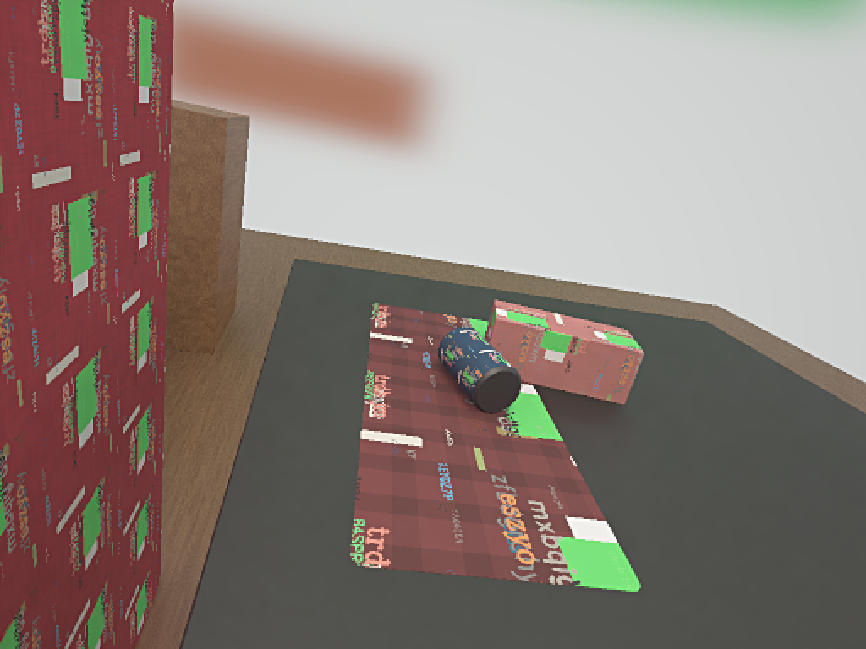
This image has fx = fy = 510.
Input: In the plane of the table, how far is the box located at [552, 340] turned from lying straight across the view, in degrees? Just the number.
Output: 5
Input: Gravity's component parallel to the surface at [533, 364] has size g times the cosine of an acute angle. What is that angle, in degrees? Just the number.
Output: 0
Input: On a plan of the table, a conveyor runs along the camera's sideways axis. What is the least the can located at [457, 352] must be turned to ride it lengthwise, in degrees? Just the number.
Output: 69
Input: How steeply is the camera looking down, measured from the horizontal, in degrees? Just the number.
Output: 21
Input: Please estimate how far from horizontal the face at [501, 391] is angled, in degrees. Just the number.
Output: 90
